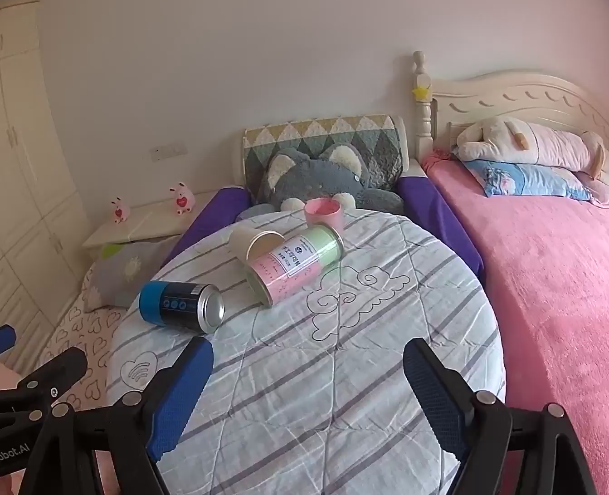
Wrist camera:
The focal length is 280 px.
Q: What is the depth value of point [303, 454]?
A: 19.9 centimeters
Q: Is point [323, 382] nearer to the point the photo was taken from than point [278, 129]? (yes/no)
A: Yes
Q: How far off is point [107, 163] from whoever took this picture?
A: 141.1 centimeters
Q: How far away does point [250, 313] sit from the point where this was shot?
A: 36.2 centimeters
